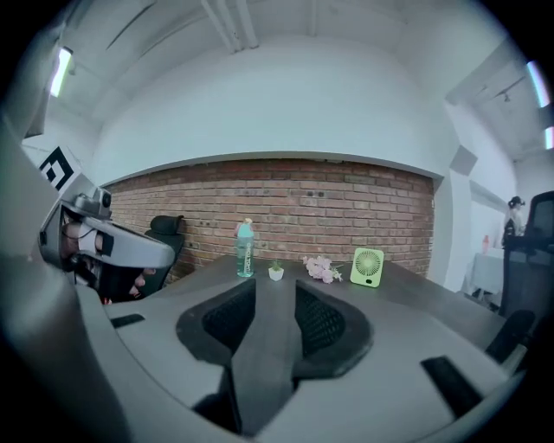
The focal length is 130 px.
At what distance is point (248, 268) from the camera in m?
0.580

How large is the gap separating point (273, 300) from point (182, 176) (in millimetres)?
1161

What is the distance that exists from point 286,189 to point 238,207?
1.160 feet

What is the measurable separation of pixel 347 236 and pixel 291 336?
71.1cm

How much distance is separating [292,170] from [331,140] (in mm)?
307

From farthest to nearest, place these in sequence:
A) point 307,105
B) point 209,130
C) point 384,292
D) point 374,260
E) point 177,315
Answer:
point 209,130 > point 307,105 > point 374,260 > point 384,292 > point 177,315

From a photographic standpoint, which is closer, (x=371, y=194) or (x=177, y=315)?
(x=177, y=315)

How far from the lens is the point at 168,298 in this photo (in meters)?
0.332

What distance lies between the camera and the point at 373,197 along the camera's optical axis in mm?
770

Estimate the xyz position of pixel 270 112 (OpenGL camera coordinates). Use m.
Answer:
(-0.032, 0.698, -0.724)

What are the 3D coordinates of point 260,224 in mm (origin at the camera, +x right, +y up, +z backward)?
(-97, -44, -871)

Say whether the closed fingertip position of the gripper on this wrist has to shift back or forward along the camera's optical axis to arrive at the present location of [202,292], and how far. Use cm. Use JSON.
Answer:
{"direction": "forward", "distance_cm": 30.7}

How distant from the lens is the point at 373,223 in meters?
0.771

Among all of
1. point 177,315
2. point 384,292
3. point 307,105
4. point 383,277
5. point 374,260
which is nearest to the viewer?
point 177,315

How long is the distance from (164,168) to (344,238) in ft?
5.054

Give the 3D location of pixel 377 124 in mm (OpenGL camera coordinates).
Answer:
(686, 630, -631)

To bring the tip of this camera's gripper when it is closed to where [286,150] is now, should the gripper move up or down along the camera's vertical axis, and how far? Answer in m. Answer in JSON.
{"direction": "up", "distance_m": 0.450}

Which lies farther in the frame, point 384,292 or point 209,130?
point 209,130

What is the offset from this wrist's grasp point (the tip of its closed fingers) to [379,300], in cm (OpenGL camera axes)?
(38.9, -25.1, -25.1)

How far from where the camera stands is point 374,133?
638mm

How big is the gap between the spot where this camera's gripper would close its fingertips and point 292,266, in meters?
0.695

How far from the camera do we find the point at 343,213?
0.800 metres

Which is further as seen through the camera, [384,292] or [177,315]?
[384,292]

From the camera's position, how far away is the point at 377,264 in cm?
47.6

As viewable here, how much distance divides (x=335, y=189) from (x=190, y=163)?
42.93 inches

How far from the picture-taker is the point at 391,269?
23.95 inches

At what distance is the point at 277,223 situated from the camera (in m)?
0.856
